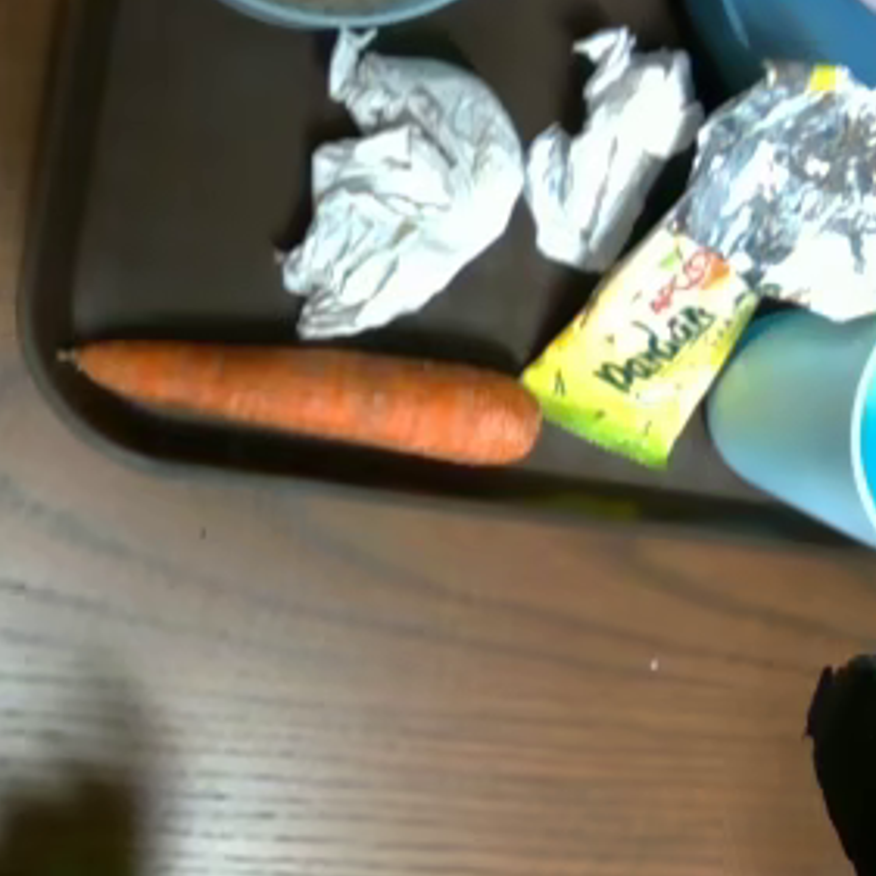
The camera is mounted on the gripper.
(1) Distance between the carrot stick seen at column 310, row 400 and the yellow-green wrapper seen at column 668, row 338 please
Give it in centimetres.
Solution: Approximately 10.6 centimeters.
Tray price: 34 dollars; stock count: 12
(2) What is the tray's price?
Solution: 34 dollars
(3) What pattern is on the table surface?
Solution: Wood grain
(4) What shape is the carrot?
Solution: Long and tapered
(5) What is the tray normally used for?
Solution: Carrying or holding items
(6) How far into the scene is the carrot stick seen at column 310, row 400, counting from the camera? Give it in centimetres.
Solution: Approximately 27.9 centimeters.
